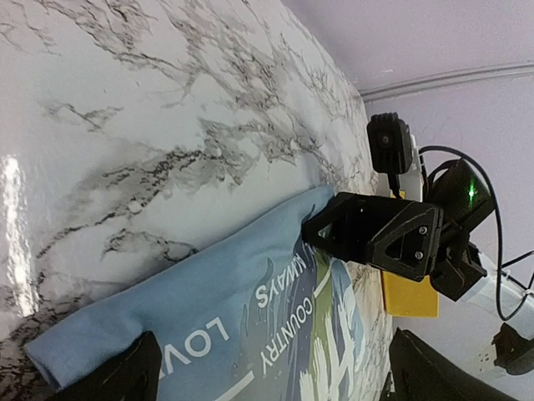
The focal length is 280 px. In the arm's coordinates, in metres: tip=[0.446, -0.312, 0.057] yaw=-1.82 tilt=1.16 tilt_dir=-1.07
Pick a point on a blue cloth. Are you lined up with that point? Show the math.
Blue cloth: pixel (254, 311)
Spot straight below the gripper: (204, 339)
Error right in the image: about 0.037 m
Error up in the image: about 0.009 m
Image right, in the arm's axes = (cos(yaw), sin(yaw)) = (cos(-1.82), sin(-1.82)) = (-0.247, -0.969)
Image up, in the arm's axes = (-sin(yaw), cos(yaw)) = (0.969, -0.247)
Move = error right * image right + error up * image up = 0.037 * (-0.247, -0.969) + 0.009 * (0.969, -0.247) = (0.000, -0.038) m
Goal = tip + move = (0.446, -0.312) + (0.000, -0.038) = (0.446, -0.350) m
Length of the move = sqrt(0.000^2 + (-0.038)^2) = 0.038 m
Lined up (within 0.02 m)? 0.038 >= 0.02, so no
